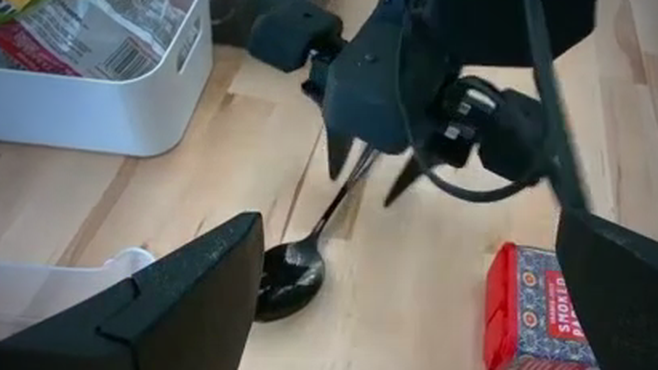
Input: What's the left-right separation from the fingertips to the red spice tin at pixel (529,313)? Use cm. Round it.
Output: The left-right offset of the red spice tin at pixel (529,313) with respect to the end effector is 8 centimeters right.
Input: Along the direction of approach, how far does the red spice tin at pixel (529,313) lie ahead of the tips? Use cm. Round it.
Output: In the gripper's forward direction, the gap from the tips to the red spice tin at pixel (529,313) measures 13 centimeters.
